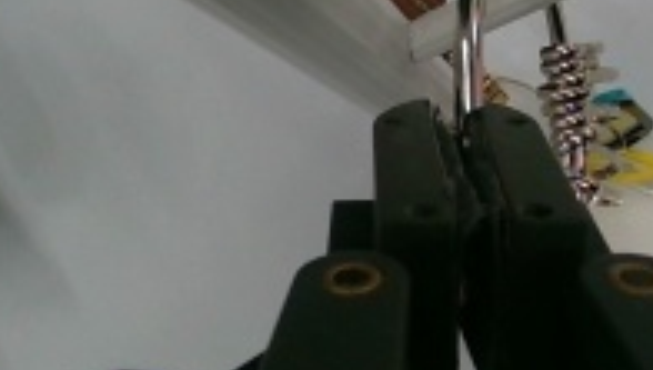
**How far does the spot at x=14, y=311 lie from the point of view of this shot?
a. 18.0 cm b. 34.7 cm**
b

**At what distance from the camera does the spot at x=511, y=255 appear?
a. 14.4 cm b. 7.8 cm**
b

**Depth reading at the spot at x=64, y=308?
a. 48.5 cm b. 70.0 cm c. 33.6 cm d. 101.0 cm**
c

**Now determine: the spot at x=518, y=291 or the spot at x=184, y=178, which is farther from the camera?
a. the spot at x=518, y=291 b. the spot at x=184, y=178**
b

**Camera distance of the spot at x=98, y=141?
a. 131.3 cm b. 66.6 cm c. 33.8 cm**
c

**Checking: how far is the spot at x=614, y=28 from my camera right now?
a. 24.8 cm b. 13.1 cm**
a

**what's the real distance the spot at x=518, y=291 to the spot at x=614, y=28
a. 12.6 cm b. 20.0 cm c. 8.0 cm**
b

